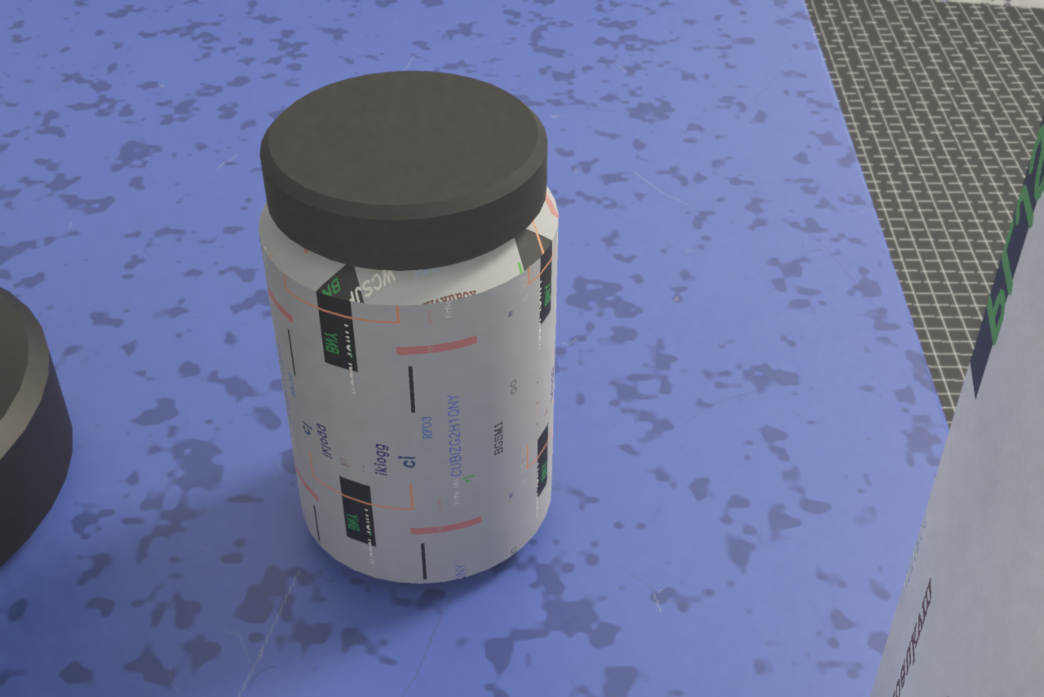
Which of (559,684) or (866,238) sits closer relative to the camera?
(559,684)

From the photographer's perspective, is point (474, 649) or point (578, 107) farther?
point (578, 107)

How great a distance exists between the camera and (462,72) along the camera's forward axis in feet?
1.667

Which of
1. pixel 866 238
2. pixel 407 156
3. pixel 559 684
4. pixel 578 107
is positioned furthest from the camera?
pixel 578 107

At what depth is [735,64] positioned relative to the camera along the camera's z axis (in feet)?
1.687

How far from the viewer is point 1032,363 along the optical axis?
16.7 cm

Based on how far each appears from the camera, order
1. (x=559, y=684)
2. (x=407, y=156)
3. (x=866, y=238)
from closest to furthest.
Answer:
(x=407, y=156)
(x=559, y=684)
(x=866, y=238)

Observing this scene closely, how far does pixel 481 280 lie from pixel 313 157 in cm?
4.1

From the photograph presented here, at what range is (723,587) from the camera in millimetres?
301

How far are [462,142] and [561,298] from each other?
0.471 ft

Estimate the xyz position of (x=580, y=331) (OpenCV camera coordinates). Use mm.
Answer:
(18, -5, 377)

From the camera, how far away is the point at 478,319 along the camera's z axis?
0.249 meters

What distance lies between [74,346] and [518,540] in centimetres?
15.7

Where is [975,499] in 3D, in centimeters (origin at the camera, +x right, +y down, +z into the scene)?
(6.9, 2.3, 19.0)

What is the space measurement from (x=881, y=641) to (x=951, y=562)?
95 millimetres

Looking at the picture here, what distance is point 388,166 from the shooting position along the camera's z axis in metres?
0.244

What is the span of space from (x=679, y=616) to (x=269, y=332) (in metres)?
0.155

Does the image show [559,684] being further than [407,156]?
Yes

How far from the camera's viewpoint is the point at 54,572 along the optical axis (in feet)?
0.998

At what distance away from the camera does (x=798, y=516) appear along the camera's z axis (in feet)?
1.047

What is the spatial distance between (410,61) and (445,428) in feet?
0.939

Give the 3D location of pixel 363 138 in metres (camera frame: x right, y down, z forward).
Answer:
(-0.032, -0.042, 0.252)

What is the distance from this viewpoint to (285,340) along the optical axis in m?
0.265
